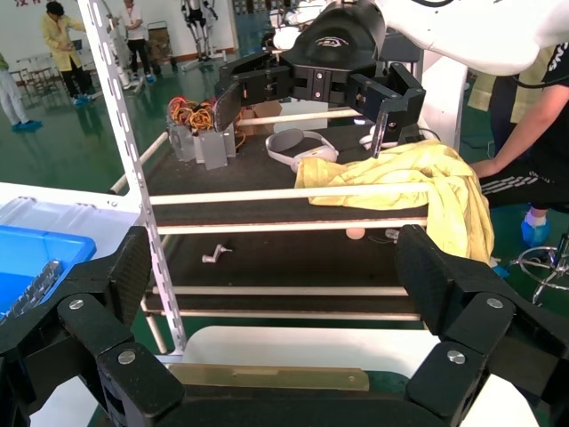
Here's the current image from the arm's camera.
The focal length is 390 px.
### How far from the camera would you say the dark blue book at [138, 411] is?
dark blue book not visible

### What depth does the camera see the spot at pixel [111, 242] at?
580 mm

### How much distance lies between the spot at pixel [262, 365] and the spot at pixel [503, 316], point to point?
683 mm

### Point to the black cart, then give the depth in millimeters.
[300, 257], 1738 mm

